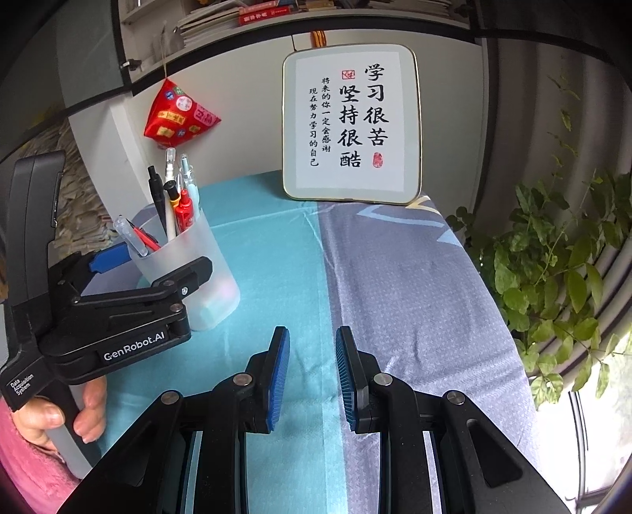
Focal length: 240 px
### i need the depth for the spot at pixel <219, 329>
Somewhere near 20.3 cm.

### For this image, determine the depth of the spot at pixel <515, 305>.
Roughly 28.9 cm.

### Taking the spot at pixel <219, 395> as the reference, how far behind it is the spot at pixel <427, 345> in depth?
9.6 cm behind.

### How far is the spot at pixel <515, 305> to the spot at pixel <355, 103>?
About 38.4 cm apart.

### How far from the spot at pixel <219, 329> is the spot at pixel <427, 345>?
Just about 17.5 cm.

